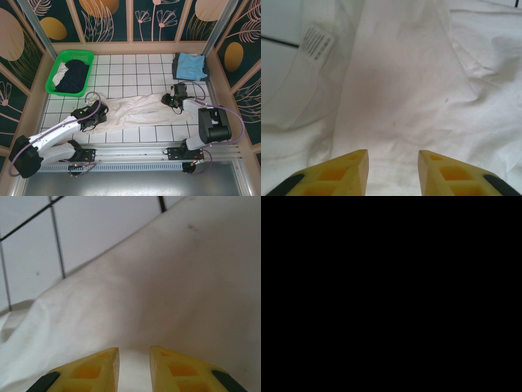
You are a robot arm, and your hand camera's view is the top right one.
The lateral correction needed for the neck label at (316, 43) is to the left.
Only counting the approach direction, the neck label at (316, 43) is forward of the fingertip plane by 8.8cm.
